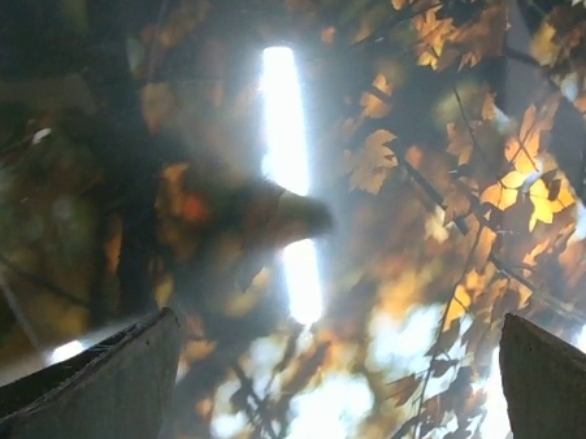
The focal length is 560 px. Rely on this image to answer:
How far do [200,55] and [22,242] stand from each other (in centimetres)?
6.5

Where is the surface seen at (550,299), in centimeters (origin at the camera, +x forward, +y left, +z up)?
(23.3, -11.2, -3.5)

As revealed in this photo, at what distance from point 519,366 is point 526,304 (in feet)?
0.368

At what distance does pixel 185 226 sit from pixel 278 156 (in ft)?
0.110

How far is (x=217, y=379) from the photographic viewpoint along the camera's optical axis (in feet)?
0.586

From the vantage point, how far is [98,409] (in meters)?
0.101

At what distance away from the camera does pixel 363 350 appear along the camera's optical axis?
0.199 meters

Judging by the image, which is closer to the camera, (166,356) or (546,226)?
(166,356)

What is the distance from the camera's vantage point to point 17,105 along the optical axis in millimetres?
137

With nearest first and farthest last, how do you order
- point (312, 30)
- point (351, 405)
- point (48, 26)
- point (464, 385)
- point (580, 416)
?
1. point (580, 416)
2. point (48, 26)
3. point (312, 30)
4. point (351, 405)
5. point (464, 385)

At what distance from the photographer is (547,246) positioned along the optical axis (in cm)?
22.3

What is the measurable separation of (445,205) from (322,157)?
5.2 centimetres

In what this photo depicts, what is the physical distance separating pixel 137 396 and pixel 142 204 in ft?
0.180

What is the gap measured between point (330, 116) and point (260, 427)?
0.107 m

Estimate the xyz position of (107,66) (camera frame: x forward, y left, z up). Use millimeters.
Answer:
(143, 45, 37)

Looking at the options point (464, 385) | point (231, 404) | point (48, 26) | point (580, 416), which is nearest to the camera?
point (580, 416)

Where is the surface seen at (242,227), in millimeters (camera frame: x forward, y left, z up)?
(168, 15, -3)

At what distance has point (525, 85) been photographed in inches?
7.74

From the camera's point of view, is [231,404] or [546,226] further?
[546,226]

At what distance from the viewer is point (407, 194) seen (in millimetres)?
189

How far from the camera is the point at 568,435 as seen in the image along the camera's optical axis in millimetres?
98

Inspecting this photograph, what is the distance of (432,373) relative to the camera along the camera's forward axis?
0.217 meters

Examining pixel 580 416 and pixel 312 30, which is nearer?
pixel 580 416
